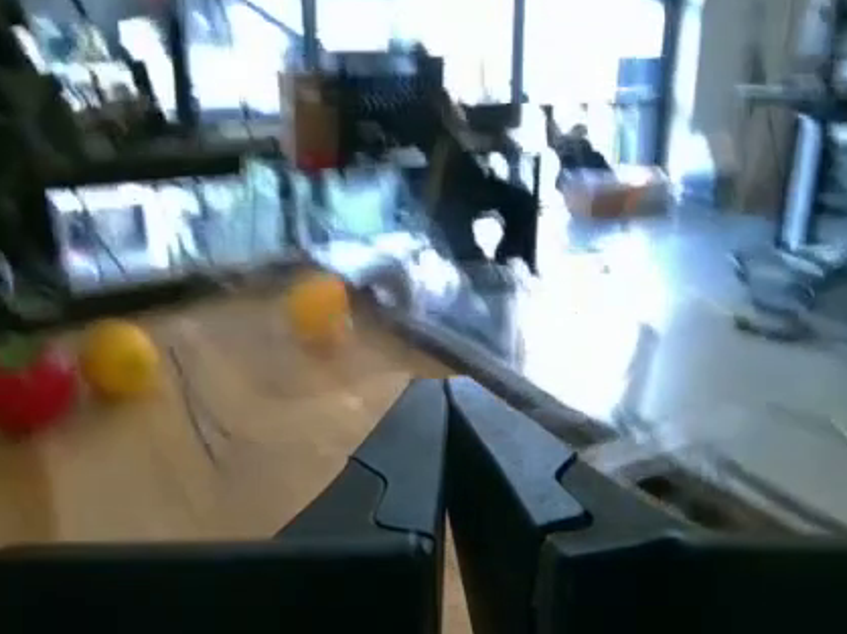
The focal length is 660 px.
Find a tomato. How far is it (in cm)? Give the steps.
Location: (23, 373)
Opposite edges: (7, 344), (47, 425)
Span in the image = √((47 − 7)² + (425 − 344)²) = 90 px
True span ≈ 6.7 cm
Depth = focal length × true span ÷ span in the image = 660 × 6.7 ÷ 90 = 49.1 cm
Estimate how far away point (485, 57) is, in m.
4.681
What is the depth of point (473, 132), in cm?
308.2
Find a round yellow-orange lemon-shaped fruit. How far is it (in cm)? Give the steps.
Location: (118, 349)
Opposite edges: (80, 360), (159, 360)
Span in the image = 159 − 80 = 79 px
True span ≈ 6.0 cm
Depth = focal length × true span ÷ span in the image = 660 × 6.0 ÷ 79 = 50.1 cm
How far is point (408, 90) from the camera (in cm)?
263.6
